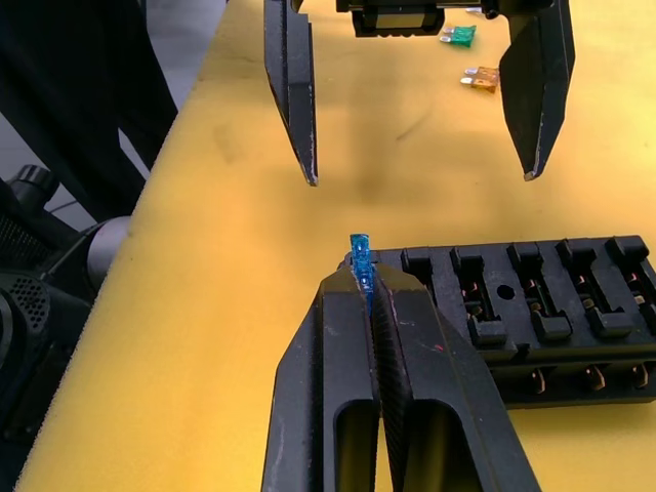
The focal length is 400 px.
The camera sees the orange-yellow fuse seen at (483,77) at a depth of 8.5 in.
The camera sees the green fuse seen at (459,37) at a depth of 9.3 in.
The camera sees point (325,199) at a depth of 6.8 in.
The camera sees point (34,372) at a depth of 9.4 in.
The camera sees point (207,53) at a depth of 9.8 in.
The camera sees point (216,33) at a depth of 10.3 in.
